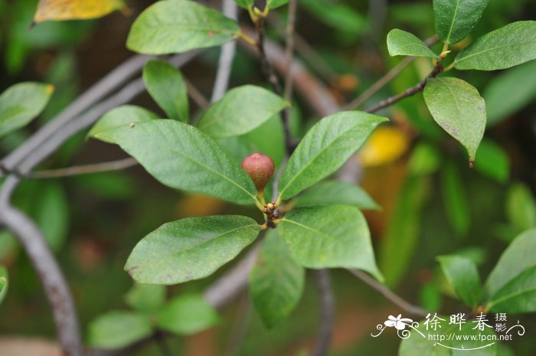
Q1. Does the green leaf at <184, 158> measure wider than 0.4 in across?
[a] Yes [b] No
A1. [a]

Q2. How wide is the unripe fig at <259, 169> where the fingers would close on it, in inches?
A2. 0.4 in.

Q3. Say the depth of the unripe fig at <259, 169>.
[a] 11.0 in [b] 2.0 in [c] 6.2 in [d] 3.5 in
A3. [a]

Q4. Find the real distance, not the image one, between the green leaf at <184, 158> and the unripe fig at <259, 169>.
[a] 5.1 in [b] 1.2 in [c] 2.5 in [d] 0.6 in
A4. [b]

